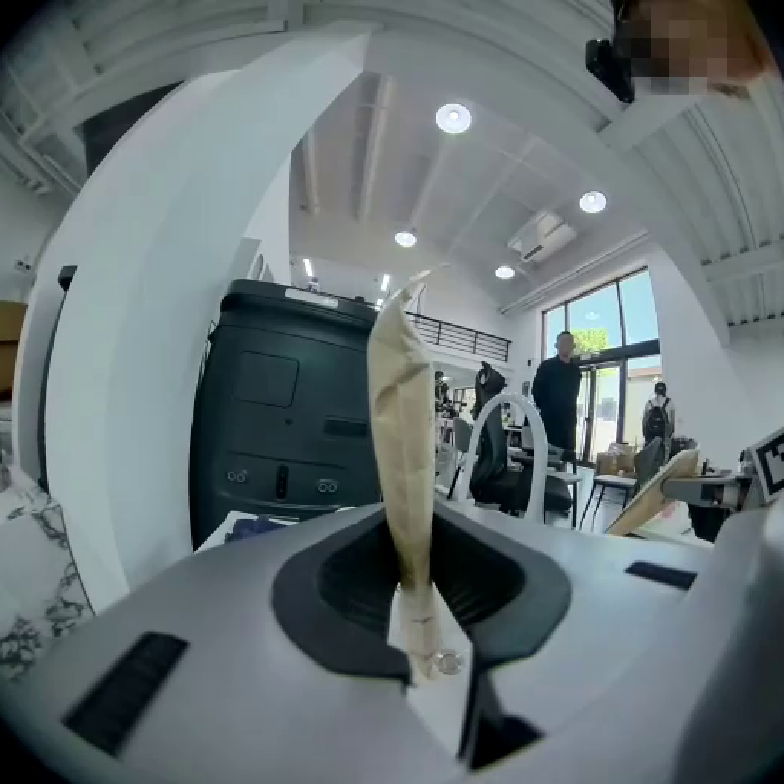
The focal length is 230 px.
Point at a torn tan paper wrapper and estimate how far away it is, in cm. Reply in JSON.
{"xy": [400, 366], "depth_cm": 7.6}
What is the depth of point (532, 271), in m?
5.433
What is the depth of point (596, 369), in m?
4.486
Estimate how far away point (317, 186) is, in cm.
406.0
